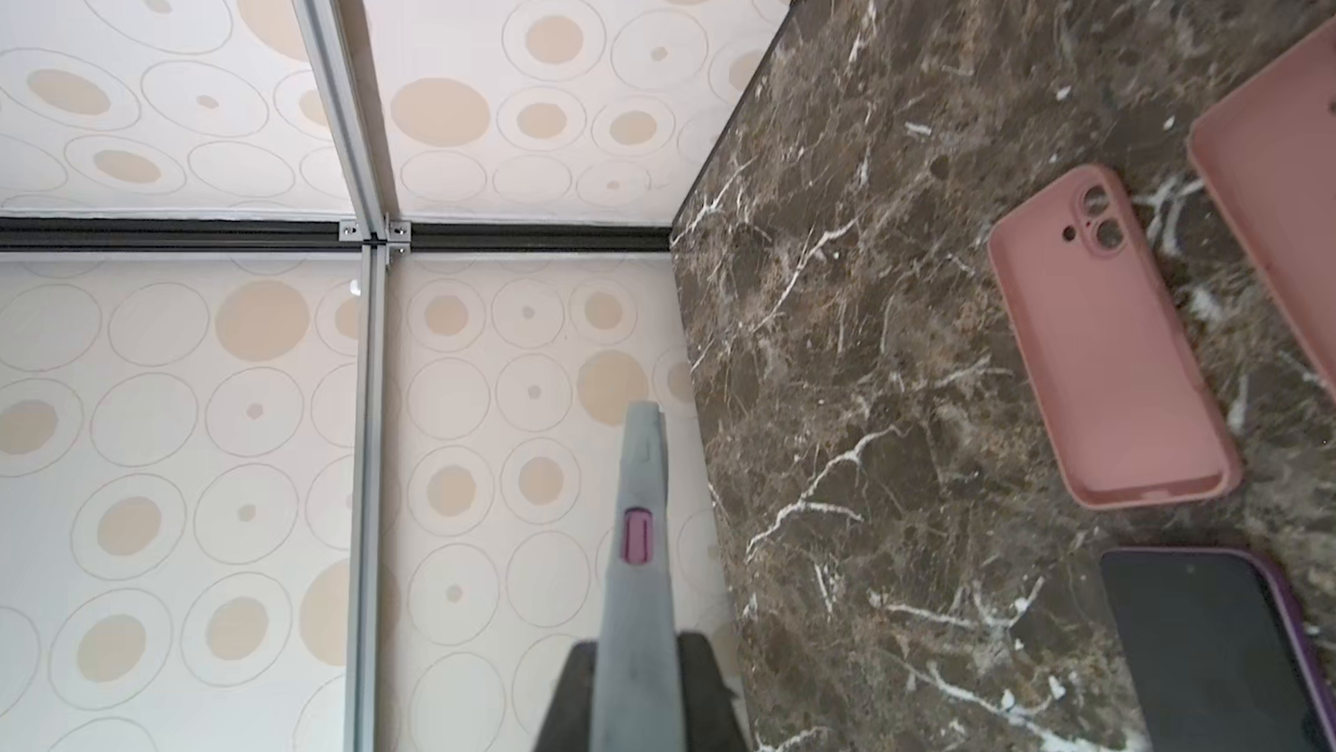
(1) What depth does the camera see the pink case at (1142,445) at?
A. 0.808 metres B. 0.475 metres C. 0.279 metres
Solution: C
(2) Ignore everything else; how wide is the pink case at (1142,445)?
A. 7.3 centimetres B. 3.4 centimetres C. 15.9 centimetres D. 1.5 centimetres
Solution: A
